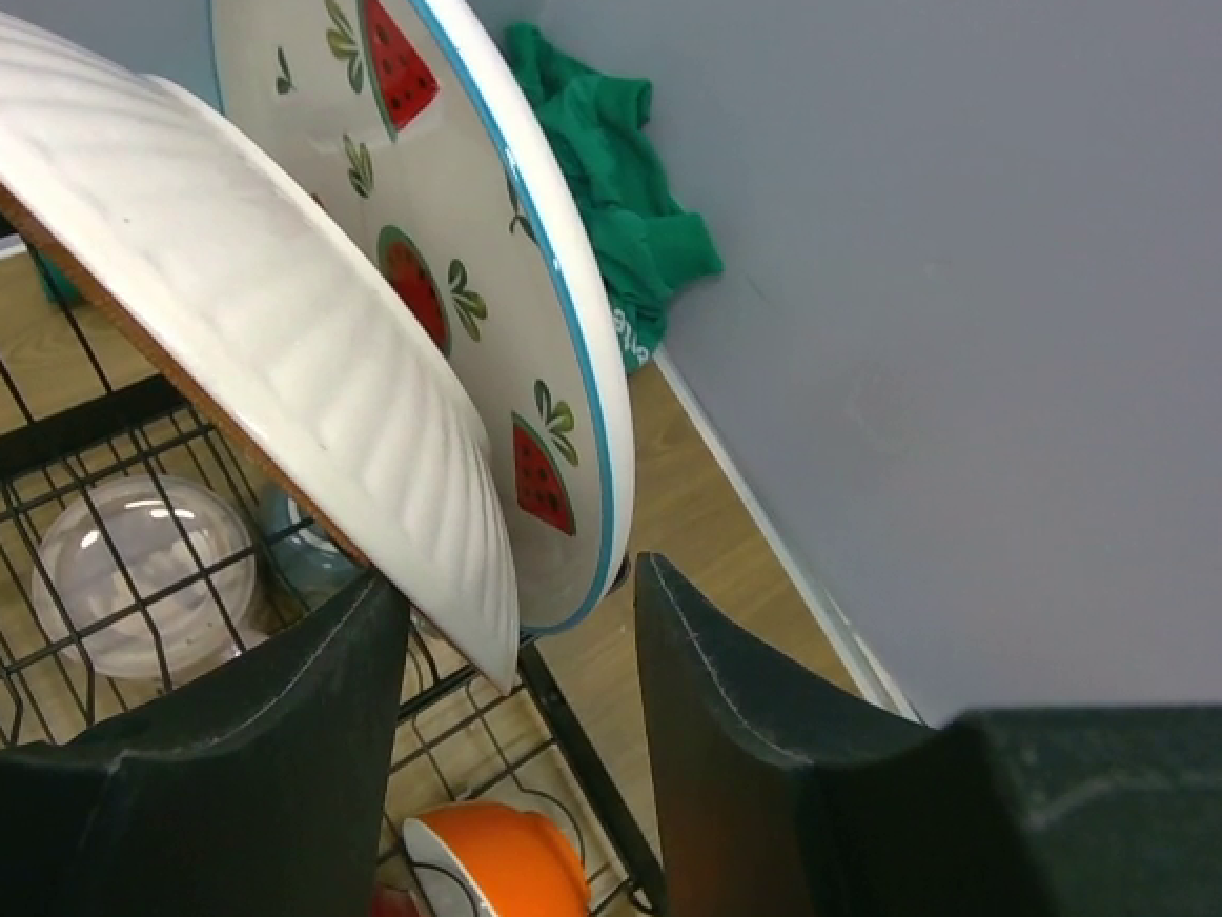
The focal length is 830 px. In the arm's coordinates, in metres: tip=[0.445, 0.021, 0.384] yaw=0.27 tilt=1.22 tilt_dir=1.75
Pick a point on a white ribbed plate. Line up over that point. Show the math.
White ribbed plate: at (234, 272)
Where the gripper would land: (510, 584)
Gap right in the picture ≈ -0.050 m
Gap up in the picture ≈ 0.036 m
Picture right, in the arm's axes = (cos(yaw), sin(yaw)) = (cos(0.27), sin(0.27)) = (0.964, 0.267)
Picture up, in the arm's axes = (-sin(yaw), cos(yaw)) = (-0.267, 0.964)
Move = gap right × picture right + gap up × picture up = -0.050 × (0.964, 0.267) + 0.036 × (-0.267, 0.964) = (-0.058, 0.021) m
New position = tip + move = (0.445, 0.021) + (-0.058, 0.021) = (0.387, 0.042) m
Length of the move = √((-0.058)² + 0.021²) = 0.062 m
Lined up already (within 0.02 m)? 0.062 ≥ 0.02, so no
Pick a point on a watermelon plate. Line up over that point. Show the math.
Watermelon plate: at (444, 272)
Where the gripper would land: (510, 584)
Gap right in the picture ≈ -0.012 m
Gap up in the picture ≈ 0.087 m
Picture right, in the arm's axes = (cos(yaw), sin(yaw)) = (cos(0.27), sin(0.27)) = (0.964, 0.267)
Picture up, in the arm's axes = (-sin(yaw), cos(yaw)) = (-0.267, 0.964)
Move = gap right × picture right + gap up × picture up = -0.012 × (0.964, 0.267) + 0.087 × (-0.267, 0.964) = (-0.035, 0.081) m
New position = tip + move = (0.445, 0.021) + (-0.035, 0.081) = (0.410, 0.102) m
Length of the move = √((-0.035)² + 0.081²) = 0.088 m
Lined up already (within 0.02 m)? 0.088 ≥ 0.02, so no
